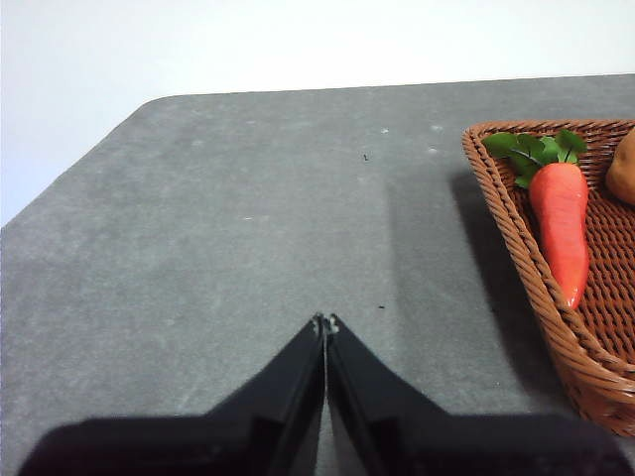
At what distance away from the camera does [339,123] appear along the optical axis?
60.0 centimetres

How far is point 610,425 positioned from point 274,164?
1.261 ft

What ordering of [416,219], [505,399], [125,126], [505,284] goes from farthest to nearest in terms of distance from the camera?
1. [125,126]
2. [416,219]
3. [505,284]
4. [505,399]

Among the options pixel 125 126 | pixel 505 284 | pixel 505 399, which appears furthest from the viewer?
pixel 125 126

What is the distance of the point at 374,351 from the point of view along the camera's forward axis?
271 mm

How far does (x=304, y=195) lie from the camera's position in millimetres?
437

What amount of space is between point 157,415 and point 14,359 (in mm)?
111

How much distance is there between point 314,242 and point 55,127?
62.9cm

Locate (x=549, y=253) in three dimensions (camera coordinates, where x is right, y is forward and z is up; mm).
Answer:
(147, 296, -10)

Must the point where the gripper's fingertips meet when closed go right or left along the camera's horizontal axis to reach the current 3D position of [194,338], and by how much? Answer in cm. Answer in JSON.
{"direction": "left", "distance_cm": 8.2}

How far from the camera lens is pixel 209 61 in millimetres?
711

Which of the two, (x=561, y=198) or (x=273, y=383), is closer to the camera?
(x=273, y=383)

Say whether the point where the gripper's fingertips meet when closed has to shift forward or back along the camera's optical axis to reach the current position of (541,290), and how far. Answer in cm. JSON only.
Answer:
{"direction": "forward", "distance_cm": 9.6}

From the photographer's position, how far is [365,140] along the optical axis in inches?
21.53

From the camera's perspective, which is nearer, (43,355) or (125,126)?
(43,355)

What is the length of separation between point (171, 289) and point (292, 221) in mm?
120

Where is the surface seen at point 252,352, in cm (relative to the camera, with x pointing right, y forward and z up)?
(-4.4, 27.5, -7.0)

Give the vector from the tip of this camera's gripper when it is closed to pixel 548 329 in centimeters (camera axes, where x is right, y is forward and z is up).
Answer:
(10.4, 7.9, -1.6)

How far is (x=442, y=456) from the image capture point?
0.05m

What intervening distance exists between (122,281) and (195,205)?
0.376 ft

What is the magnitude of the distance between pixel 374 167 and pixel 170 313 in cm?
27.0

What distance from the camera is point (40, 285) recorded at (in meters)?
0.34

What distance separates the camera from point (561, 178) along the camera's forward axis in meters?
0.34

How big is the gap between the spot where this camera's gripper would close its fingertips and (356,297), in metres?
0.18

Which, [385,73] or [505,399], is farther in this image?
[385,73]

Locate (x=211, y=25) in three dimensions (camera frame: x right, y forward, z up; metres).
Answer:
(-0.171, 0.684, 0.323)

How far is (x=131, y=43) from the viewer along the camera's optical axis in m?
0.70
